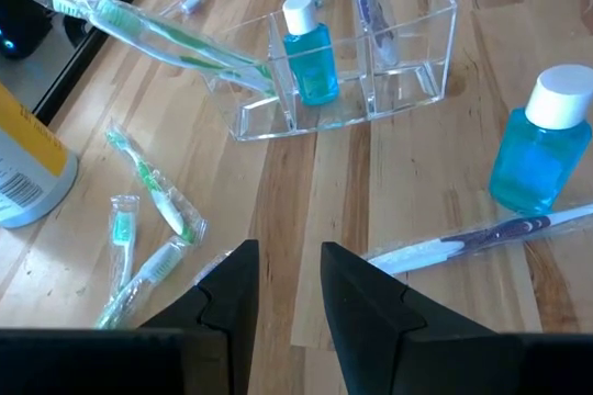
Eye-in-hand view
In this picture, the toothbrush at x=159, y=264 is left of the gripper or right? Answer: left
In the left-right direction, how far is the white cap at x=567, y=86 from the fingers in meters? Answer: 0.132 right
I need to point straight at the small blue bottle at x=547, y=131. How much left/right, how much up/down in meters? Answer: 0.135 right / 0.028 up
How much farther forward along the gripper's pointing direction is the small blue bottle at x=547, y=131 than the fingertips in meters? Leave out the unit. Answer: 0.081
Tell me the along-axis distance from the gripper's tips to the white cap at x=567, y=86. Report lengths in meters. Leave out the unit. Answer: 0.073
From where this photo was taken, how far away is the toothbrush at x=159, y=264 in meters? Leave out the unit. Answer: 0.291
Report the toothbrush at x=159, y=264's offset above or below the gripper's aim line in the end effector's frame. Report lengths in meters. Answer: 0.094 down
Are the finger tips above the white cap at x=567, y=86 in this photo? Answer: no
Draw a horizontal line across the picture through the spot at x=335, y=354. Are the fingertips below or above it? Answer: above
